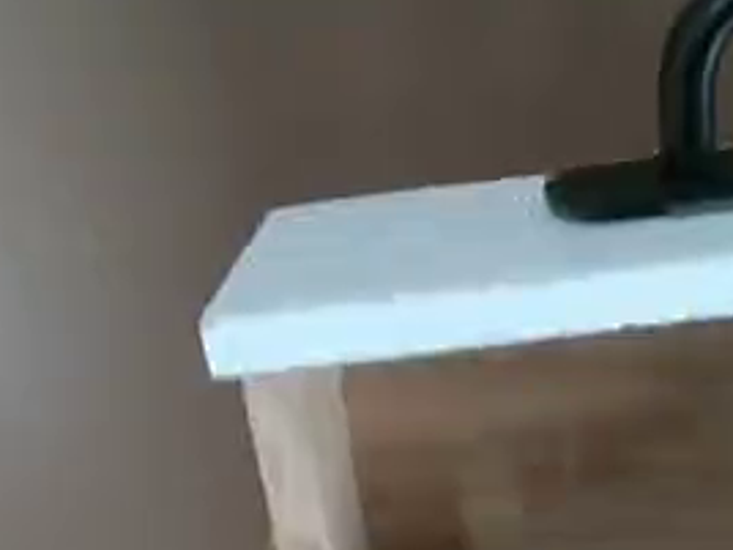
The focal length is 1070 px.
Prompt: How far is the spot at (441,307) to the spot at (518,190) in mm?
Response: 49mm.

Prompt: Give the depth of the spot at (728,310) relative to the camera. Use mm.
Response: 129mm.

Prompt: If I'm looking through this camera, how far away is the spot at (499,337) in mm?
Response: 131mm.

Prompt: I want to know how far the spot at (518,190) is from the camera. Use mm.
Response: 174mm.

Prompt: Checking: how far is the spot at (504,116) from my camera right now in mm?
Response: 327mm.

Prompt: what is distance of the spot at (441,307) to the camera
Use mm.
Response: 131mm.

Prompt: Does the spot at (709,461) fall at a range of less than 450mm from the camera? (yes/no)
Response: Yes.

